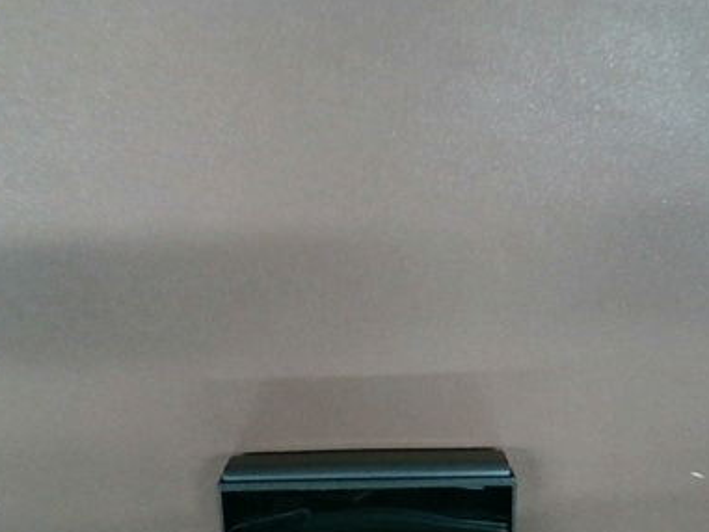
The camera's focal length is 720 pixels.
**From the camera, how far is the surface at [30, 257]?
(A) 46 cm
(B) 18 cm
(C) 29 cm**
(B) 18 cm

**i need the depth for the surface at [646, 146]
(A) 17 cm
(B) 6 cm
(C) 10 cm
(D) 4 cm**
(A) 17 cm

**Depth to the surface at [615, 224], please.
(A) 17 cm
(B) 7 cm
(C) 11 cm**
(A) 17 cm

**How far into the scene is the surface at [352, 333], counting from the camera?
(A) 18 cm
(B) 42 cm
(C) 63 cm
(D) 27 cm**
(A) 18 cm

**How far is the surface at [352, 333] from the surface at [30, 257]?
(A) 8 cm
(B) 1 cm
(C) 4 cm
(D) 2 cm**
(A) 8 cm

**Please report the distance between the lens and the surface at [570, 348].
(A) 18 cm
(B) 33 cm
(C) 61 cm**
(A) 18 cm

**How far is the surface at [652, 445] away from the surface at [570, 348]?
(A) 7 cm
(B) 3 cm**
(B) 3 cm

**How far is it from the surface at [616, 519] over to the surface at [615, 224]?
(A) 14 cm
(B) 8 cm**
(B) 8 cm

